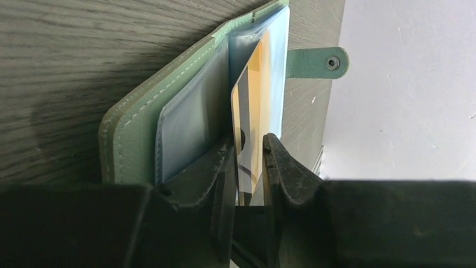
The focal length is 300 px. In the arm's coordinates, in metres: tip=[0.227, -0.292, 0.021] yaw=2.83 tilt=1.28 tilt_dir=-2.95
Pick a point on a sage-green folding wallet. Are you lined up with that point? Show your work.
Sage-green folding wallet: at (129, 164)
Where the gripper would land, going straight down: (227, 134)
Error right in the picture ≈ -0.071 m
Error up in the picture ≈ 0.030 m, after correcting for the viewing angle (in raw pixels, the point is below the landing spot)
Picture right, in the arm's axes = (cos(yaw), sin(yaw)) = (cos(2.83), sin(2.83)) = (-0.952, 0.307)
Picture up, in the arm's axes = (-sin(yaw), cos(yaw)) = (-0.307, -0.952)
Move = error right * picture right + error up * picture up = -0.071 * (-0.952, 0.307) + 0.030 * (-0.307, -0.952) = (0.058, -0.050) m
Target = tip + move = (0.227, -0.292) + (0.058, -0.050) = (0.285, -0.342) m
Length of the move = sqrt(0.058^2 + (-0.050)^2) = 0.077 m
Lined up (within 0.02 m)? 0.077 >= 0.02, so no
